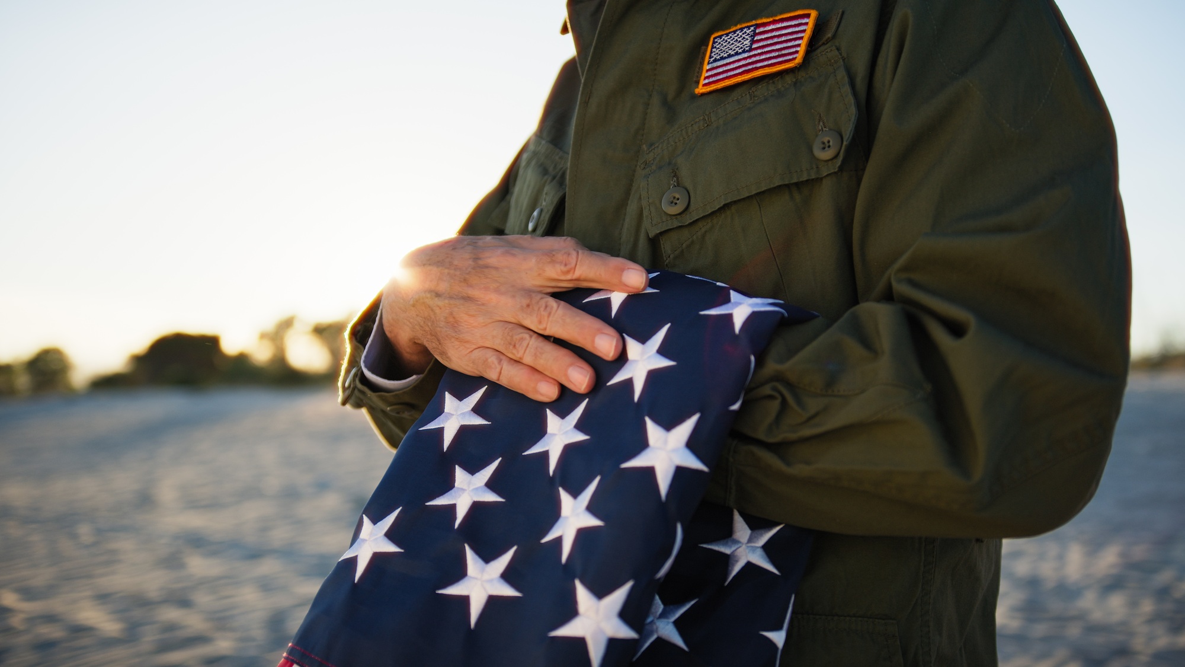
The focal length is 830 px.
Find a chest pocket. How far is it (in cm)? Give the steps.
Location: (745, 171)
Edges: (667, 266), (840, 57)
Size in the image = sqrt((840 - 667)^2 + (266 - 57)^2) = 271 px
Physical size: about 19.0 cm
Distance from the camera = focal length * physical size / size in the image = 830 * 19.0 / 271 = 58.2 cm
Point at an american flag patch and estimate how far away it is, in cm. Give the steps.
Location: (756, 49)
Edges: (699, 76), (817, 17)
Size in the image = sqrt((817 - 699)^2 + (76 - 17)^2) = 132 px
Physical size: about 9.6 cm
Distance from the camera = focal length * physical size / size in the image = 830 * 9.6 / 132 = 60.4 cm
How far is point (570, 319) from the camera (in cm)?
56.0
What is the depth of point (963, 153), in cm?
50.4
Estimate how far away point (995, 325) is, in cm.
47.5
